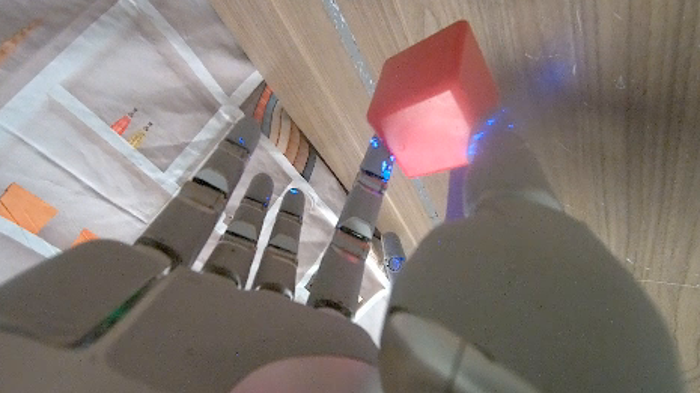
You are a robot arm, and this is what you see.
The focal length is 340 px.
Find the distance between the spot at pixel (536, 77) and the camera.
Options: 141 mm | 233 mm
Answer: 233 mm
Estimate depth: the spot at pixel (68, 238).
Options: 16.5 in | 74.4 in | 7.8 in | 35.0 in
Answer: 16.5 in
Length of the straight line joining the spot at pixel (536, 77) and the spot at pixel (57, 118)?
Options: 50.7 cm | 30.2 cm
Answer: 50.7 cm
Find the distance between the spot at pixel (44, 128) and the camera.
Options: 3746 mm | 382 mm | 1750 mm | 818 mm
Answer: 382 mm
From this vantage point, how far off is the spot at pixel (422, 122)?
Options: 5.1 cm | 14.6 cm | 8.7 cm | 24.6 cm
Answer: 14.6 cm
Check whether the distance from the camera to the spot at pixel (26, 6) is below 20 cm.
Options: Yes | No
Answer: No
